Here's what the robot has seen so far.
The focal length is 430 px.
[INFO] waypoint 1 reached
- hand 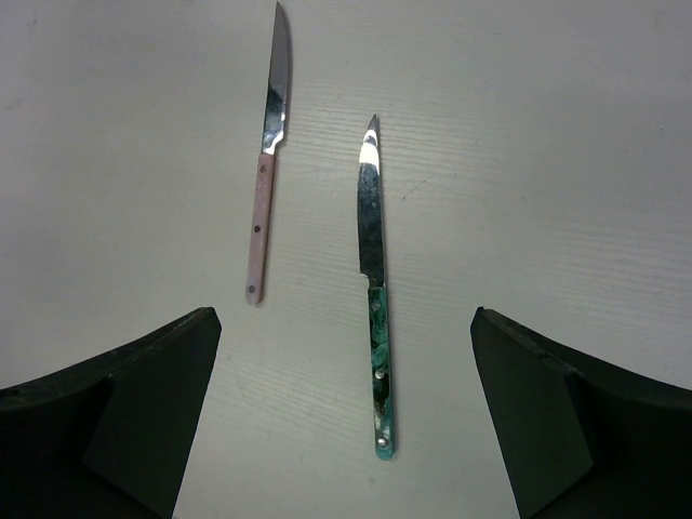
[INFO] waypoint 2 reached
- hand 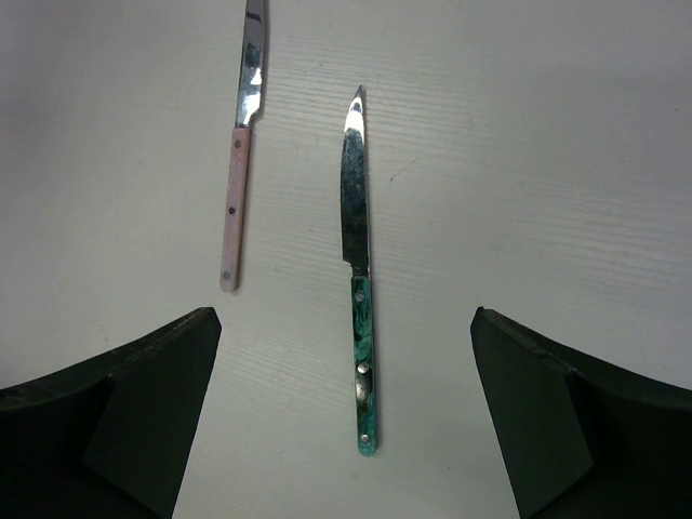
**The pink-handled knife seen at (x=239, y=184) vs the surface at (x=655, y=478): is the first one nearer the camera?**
no

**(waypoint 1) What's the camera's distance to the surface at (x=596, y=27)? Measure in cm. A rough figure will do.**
25 cm

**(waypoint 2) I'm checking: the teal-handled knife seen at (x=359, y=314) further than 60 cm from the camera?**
no

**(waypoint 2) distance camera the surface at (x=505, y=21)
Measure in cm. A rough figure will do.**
24 cm

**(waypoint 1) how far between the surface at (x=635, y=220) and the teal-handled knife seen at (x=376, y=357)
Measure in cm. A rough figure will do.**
17 cm

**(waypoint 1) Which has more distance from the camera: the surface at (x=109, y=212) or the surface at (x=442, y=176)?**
the surface at (x=109, y=212)

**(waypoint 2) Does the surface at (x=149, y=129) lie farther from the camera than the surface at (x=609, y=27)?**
yes

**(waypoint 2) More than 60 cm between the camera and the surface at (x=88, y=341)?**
no

